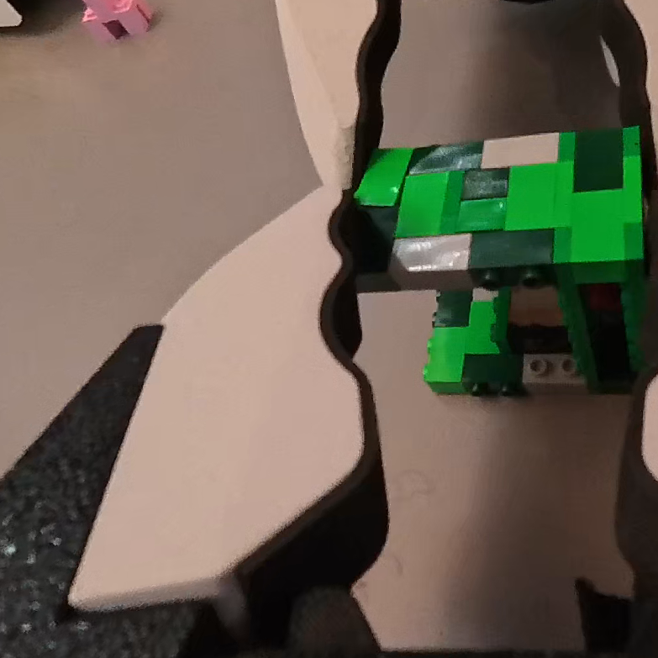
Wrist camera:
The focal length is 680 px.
- the green lego block at column 494, row 210 depth (from camera): 5.0 in
- nearer to lens (point column 413, row 211 / point column 231, row 367): point column 231, row 367
- nearest to cam (point column 98, row 144|point column 307, row 476): point column 307, row 476
- point column 31, row 489 depth estimate: 3.2 in
